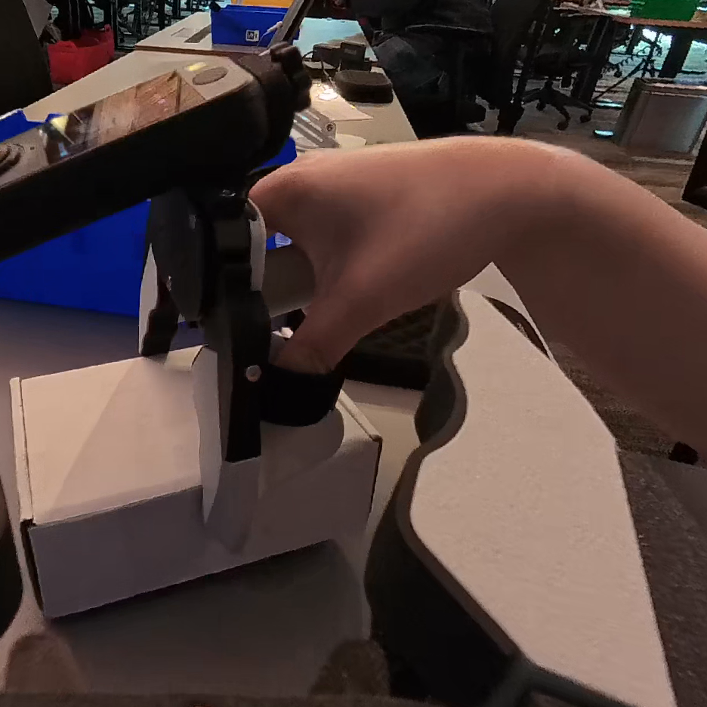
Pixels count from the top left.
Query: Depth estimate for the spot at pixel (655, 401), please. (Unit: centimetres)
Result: 29.1 centimeters
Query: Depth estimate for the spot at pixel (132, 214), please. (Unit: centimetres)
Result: 38.2 centimeters
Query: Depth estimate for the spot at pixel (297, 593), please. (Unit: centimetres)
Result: 28.4 centimeters
